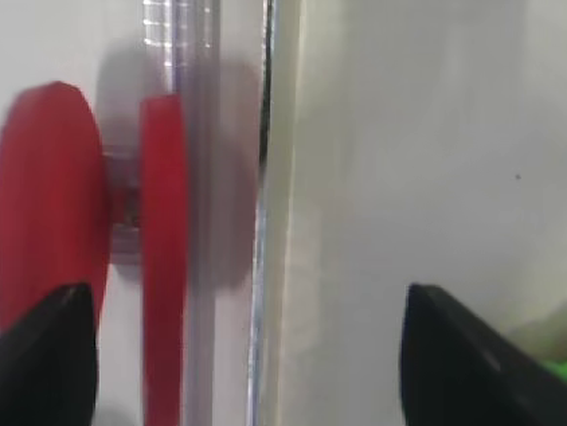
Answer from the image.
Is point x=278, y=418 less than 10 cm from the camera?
no
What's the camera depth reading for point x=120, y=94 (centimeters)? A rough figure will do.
19 cm
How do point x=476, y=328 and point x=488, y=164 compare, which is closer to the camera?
point x=476, y=328
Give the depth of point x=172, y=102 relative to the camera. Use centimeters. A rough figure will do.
14 cm
